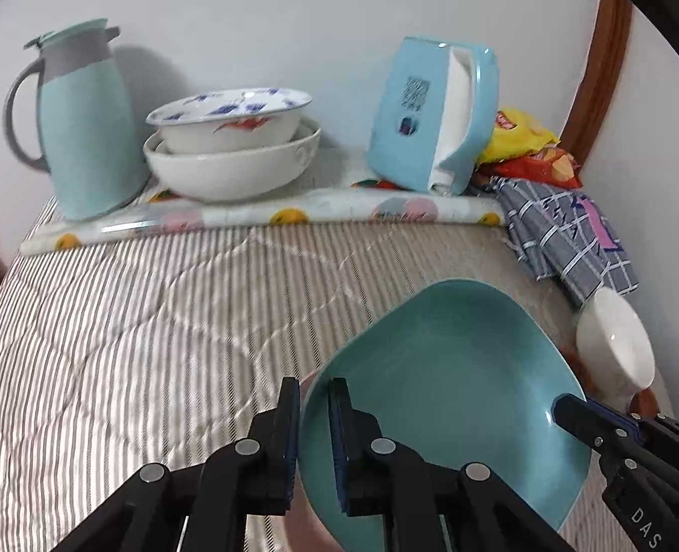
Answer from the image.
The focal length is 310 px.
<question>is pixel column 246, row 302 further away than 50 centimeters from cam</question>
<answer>no</answer>
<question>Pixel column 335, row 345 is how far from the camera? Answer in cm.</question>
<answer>22.7 centimeters</answer>
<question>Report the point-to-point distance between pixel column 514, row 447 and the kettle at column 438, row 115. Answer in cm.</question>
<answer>32.1 centimeters</answer>
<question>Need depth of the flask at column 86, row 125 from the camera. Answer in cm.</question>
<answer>21.1 centimeters</answer>
